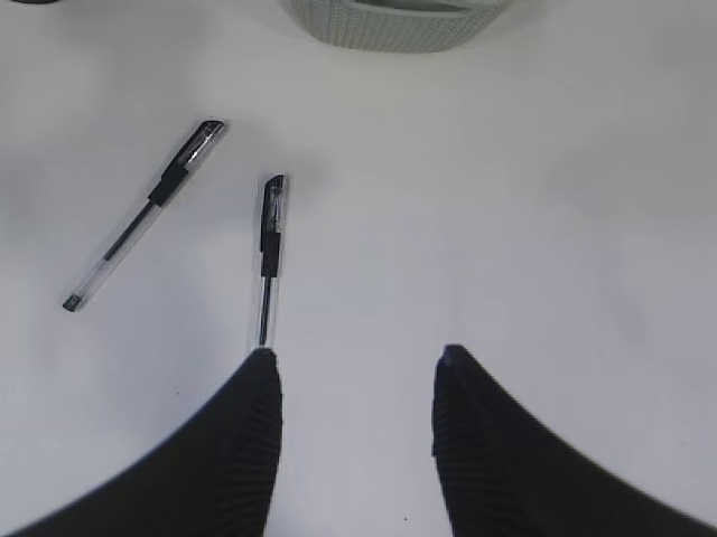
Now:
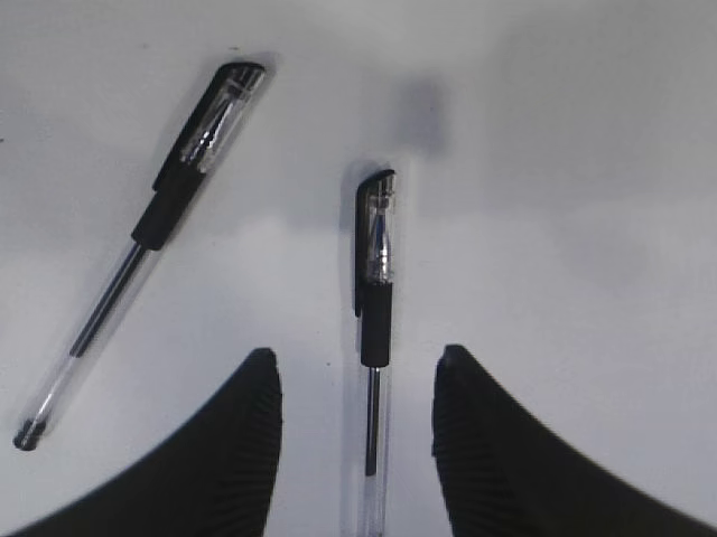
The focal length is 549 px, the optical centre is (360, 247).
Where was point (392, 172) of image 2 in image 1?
[283, 176]
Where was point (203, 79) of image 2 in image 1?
[194, 129]
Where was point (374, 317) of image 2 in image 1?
[269, 248]
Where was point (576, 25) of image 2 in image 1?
[374, 119]
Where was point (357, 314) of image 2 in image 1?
[261, 250]
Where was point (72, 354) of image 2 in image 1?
[104, 258]
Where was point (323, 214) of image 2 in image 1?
[247, 196]
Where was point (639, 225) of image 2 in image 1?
[411, 215]
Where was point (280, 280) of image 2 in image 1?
[221, 228]
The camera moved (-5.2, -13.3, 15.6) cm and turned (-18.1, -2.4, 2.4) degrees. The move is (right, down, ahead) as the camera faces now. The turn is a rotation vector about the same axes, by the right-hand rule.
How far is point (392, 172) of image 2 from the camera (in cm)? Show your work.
Match in image 1: (283, 176)
Lens distortion: small
Corrected for the turn = (283, 176) rotated by (18.1, 2.4, -2.4) degrees = (293, -10)
Shift in y = -10 - 172 = -182 px
Pixels from centre = -10 - 247 = -257 px
Depth = (focal length * move down - pixels from centre * move ahead) / shift = (549 * (-13.3) - (-257) * 15.6) / (-182) = (-7301.7 - (-4009.2)) / (-182) = -3292.5 / (-182) = 18.1 cm
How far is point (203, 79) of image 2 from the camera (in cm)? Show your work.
Match in image 1: (194, 129)
Lens distortion: small
Corrected for the turn = (194, 129) rotated by (18.1, 2.4, -2.4) degrees = (190, -62)
Shift in y = -62 - 79 = -141 px
Pixels from centre = -62 - 247 = -309 px
Depth = (focal length * move down - pixels from centre * move ahead) / shift = (549 * (-13.3) - (-309) * 15.6) / (-141) = (-7301.7 - (-4820.4)) / (-141) = -2481.3 / (-141) = 17.6 cm
